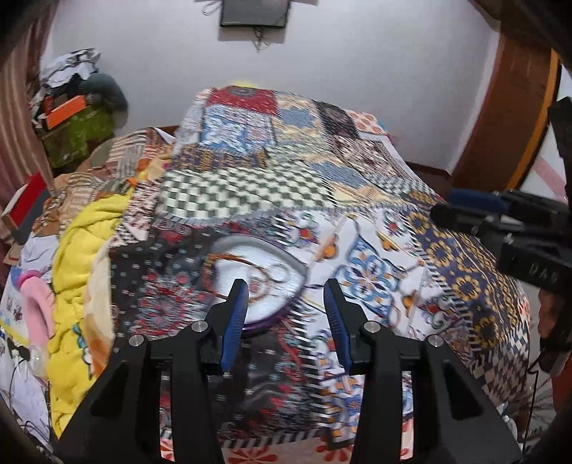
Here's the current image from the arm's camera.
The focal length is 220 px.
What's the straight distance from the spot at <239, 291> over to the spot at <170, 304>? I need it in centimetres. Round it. I get 13 cm.
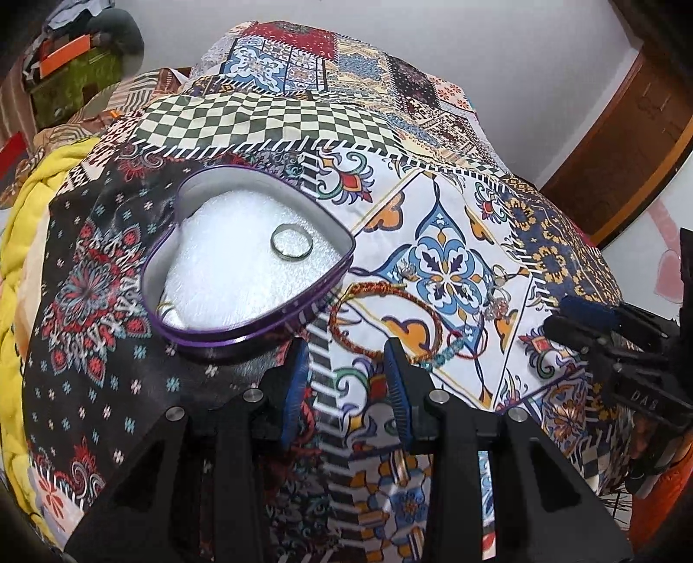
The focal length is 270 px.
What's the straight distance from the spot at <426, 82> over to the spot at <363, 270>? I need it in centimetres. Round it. I get 70 cm.
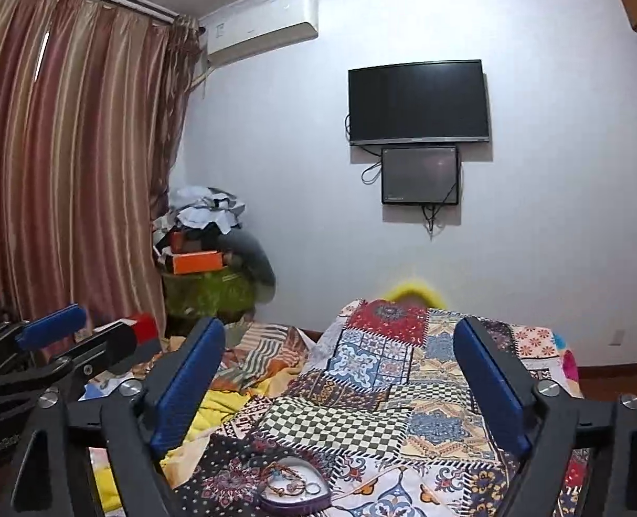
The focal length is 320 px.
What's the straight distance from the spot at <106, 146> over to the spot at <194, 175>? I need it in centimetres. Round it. I get 74 cm.
